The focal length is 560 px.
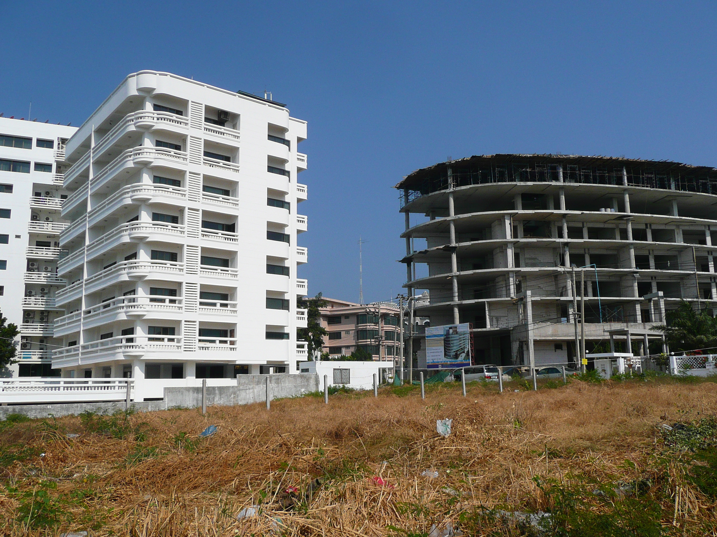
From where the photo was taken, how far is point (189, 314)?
114ft

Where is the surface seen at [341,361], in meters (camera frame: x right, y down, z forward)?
(-1.27, 7.24, 43.78)

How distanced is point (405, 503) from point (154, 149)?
3350 cm

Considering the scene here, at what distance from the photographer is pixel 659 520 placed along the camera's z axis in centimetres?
603

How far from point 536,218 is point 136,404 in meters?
45.7

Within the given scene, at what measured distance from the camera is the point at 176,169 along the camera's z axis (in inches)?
1436

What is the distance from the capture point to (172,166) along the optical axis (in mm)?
36125

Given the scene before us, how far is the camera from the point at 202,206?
36.8m

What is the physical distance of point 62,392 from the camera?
2883 cm

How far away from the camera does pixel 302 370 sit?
4362 cm

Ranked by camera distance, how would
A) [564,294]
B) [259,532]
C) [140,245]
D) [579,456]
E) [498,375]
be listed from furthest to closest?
[564,294], [140,245], [498,375], [579,456], [259,532]

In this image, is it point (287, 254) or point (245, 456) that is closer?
point (245, 456)

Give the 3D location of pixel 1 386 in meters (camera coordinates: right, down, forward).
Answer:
(-17.84, 5.91, 28.65)

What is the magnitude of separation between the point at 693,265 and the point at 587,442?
59.9 m

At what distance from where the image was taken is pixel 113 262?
39469mm

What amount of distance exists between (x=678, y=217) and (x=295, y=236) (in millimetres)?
43810

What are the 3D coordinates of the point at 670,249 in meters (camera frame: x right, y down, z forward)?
(34.94, -2.12, 62.00)

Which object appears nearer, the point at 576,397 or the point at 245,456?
the point at 245,456

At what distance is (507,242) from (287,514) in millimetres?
53484

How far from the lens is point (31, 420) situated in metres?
23.2

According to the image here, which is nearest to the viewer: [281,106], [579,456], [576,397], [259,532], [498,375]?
[259,532]

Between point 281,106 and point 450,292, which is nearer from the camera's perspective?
point 281,106

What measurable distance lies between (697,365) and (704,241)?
1813 inches
